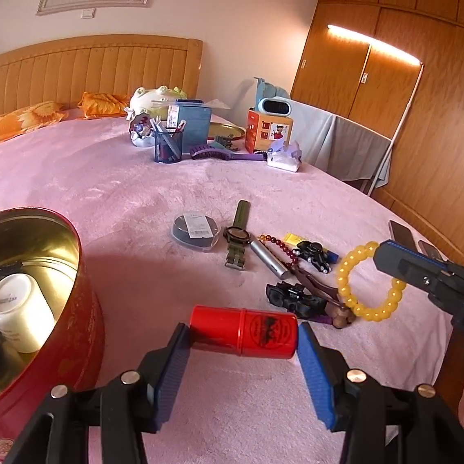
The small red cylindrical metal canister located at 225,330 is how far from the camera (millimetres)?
approx. 118 millimetres
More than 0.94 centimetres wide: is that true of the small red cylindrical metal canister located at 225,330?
yes
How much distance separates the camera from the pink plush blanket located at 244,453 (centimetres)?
approx. 15.1 centimetres
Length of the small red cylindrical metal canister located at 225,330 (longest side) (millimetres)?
approx. 52 millimetres
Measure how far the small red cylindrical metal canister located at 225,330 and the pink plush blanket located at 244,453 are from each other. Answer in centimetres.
approx. 11.6 centimetres
